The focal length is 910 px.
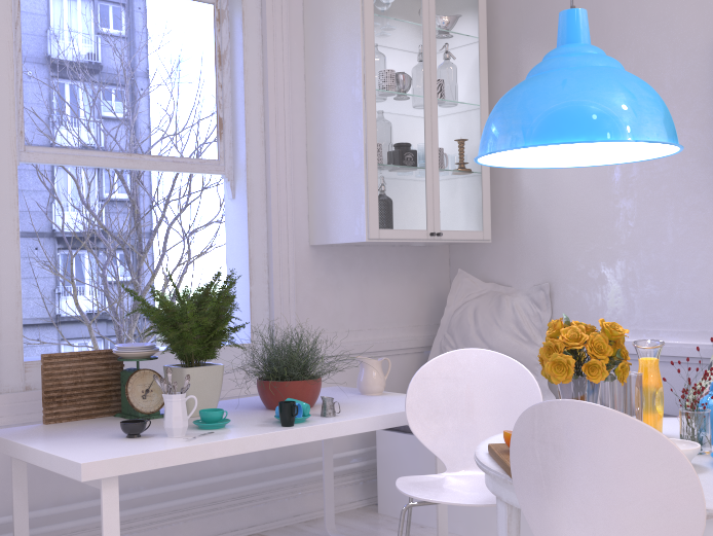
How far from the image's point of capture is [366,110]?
3902mm

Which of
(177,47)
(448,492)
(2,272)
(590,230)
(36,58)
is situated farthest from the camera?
(590,230)

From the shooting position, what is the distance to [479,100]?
439 centimetres

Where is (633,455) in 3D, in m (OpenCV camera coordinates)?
(0.51, 0.35, 1.69)

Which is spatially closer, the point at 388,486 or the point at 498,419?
the point at 498,419

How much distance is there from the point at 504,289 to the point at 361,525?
136cm

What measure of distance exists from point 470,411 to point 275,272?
1369 mm

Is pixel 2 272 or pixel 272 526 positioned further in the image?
pixel 272 526

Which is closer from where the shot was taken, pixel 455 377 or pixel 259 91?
pixel 455 377

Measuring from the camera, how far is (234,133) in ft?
13.3

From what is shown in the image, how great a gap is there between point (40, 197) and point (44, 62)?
345cm

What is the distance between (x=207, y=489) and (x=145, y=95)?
1.67m

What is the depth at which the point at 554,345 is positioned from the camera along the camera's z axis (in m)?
2.31

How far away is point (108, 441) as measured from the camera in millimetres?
2662

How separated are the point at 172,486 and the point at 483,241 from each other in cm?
186

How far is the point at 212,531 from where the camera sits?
3764 millimetres

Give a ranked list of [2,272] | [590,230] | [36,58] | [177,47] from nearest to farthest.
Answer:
[2,272], [36,58], [177,47], [590,230]

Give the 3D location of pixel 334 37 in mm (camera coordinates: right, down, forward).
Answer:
(-98, -1010, 4034)

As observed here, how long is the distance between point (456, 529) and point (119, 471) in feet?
5.95

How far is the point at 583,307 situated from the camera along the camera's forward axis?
4.20m

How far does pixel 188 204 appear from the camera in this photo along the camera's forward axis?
17.6ft

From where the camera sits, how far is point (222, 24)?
406 centimetres

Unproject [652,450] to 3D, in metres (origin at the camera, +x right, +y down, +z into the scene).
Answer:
(0.54, 0.33, 1.67)
